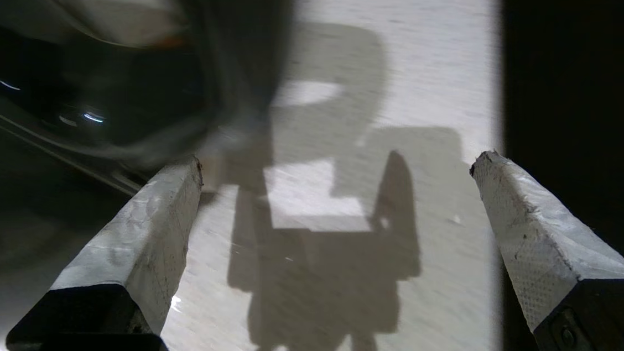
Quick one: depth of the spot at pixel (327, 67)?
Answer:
8.1 inches.
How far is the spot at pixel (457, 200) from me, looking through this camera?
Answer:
7.3 inches.
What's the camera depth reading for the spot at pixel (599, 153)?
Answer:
7.6 inches.
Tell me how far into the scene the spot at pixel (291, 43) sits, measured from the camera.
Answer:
8.3 inches.
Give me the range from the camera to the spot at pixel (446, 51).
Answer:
8.3 inches.
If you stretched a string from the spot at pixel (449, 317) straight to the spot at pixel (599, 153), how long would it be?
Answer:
4.8 inches.
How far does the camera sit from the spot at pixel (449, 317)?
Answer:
6.6 inches.
